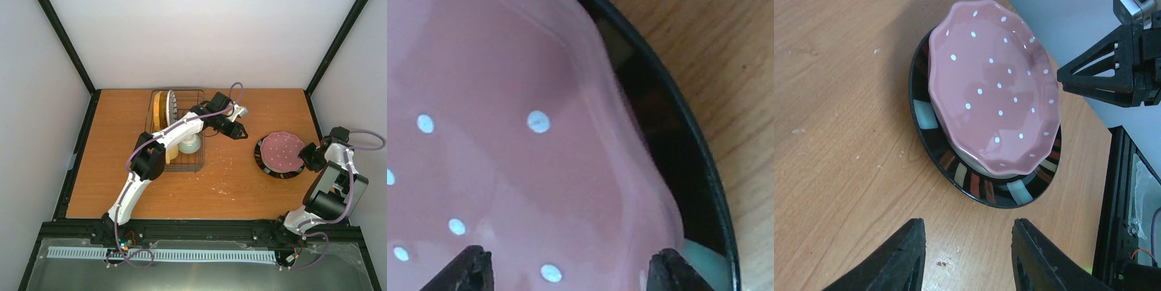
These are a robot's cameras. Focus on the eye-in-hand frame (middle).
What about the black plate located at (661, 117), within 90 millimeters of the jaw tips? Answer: Yes
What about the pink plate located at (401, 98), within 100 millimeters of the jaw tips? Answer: Yes
